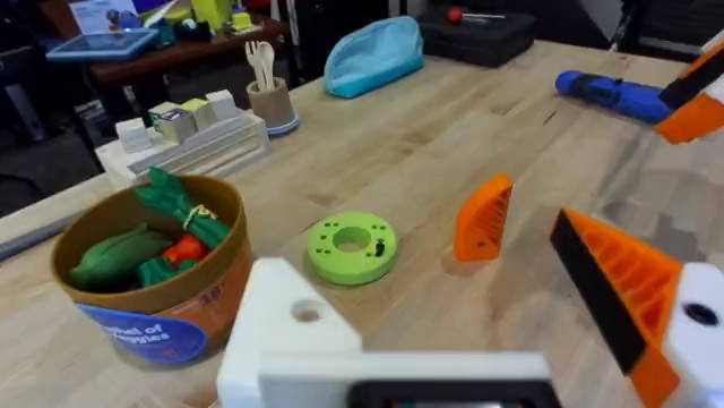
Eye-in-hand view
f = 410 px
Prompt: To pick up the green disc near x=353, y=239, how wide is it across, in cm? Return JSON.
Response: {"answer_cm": 8.6}

